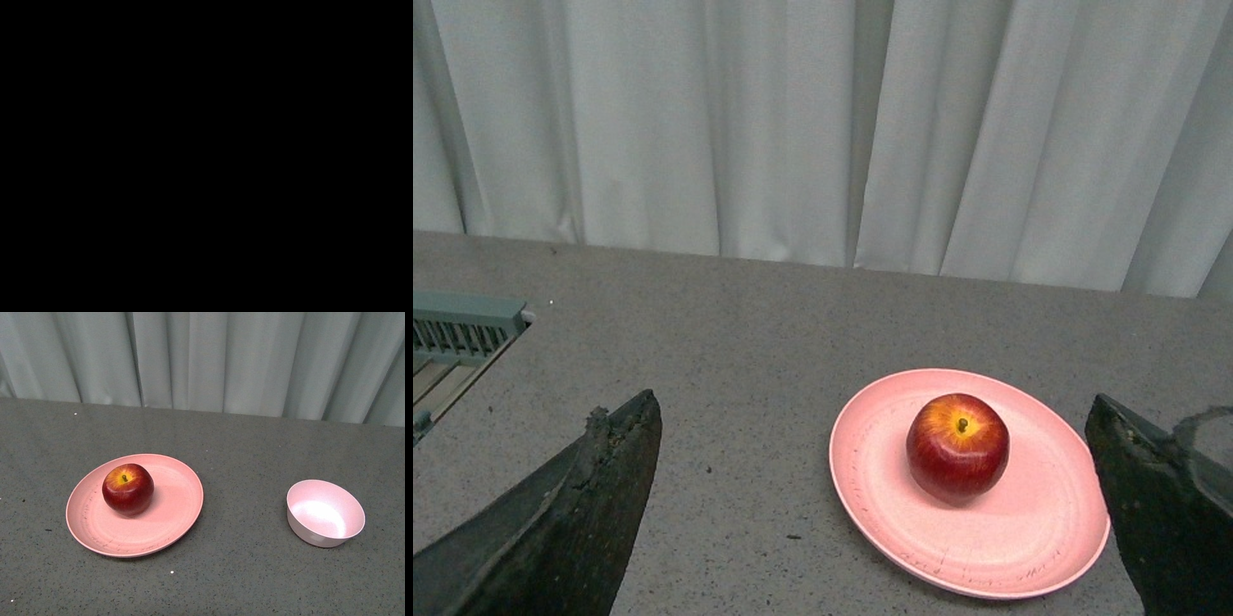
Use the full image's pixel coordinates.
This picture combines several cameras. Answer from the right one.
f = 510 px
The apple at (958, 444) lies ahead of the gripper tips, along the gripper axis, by 20 centimeters.
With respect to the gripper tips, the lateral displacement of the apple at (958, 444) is 9 centimeters to the right.
